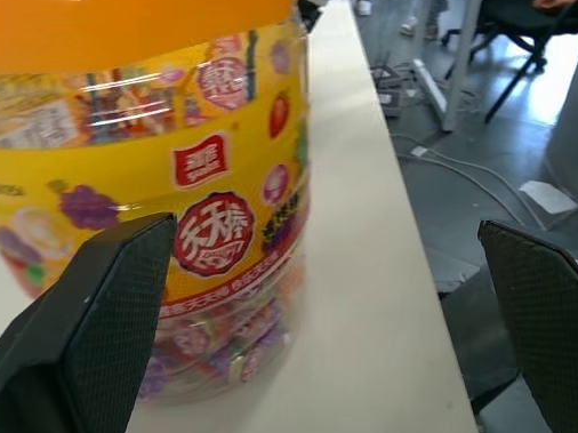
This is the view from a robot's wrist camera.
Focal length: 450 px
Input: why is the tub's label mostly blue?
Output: the label isn't blue, it's mostly yellow.
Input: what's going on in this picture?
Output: a big clear container with an orange lid and a colorful fruit-themed label sits on a white surface between two dark gripper fingers, with cables and an office chair on the grey floor behind.
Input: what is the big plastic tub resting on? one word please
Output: table
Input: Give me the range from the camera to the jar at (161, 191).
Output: Approximately 0.12 m.
